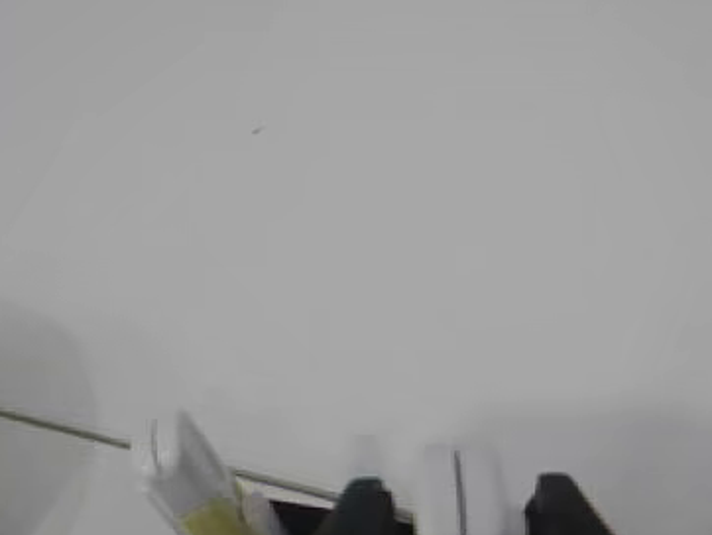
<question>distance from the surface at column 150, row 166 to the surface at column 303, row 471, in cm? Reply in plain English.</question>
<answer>About 20 centimetres.</answer>
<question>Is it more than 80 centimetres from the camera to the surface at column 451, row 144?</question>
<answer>No</answer>
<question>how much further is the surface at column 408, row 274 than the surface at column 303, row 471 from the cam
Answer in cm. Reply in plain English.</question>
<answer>Estimated 5 centimetres.</answer>
